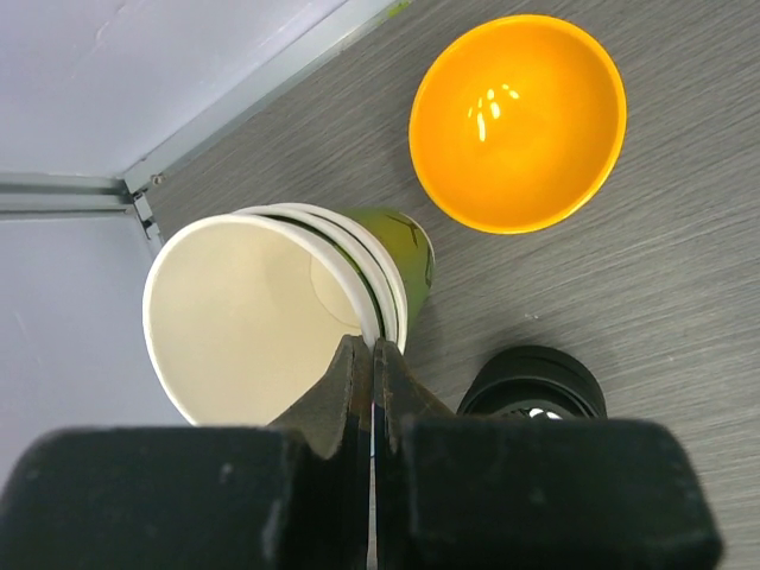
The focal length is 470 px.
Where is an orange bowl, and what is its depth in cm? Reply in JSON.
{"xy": [518, 119], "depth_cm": 27.9}
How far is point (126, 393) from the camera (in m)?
0.425
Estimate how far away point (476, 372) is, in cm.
33.5
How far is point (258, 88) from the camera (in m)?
0.383
